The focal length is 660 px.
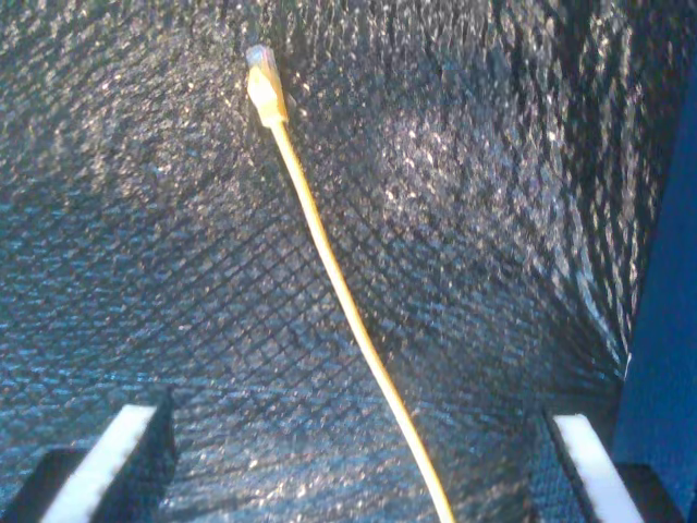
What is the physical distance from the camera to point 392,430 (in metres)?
0.345

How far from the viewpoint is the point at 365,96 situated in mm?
323

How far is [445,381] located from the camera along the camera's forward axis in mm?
345

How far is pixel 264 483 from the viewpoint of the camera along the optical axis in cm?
34.5

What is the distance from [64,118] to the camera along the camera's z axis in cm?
31.6

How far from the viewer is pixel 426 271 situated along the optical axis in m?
0.334

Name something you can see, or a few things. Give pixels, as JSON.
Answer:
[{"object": "yellow cable", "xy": [342, 294]}, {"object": "clear plug", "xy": [263, 82]}]

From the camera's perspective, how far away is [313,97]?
0.322 m

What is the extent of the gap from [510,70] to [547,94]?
2.2cm

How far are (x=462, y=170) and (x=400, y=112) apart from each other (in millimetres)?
42

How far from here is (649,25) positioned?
32.2 cm

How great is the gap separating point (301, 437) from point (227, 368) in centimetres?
5.3

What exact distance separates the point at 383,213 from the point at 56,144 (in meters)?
0.160

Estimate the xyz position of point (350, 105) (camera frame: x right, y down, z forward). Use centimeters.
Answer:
(-0.3, -7.5, 32.3)

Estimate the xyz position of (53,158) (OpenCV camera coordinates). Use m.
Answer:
(-0.144, -0.048, 0.318)
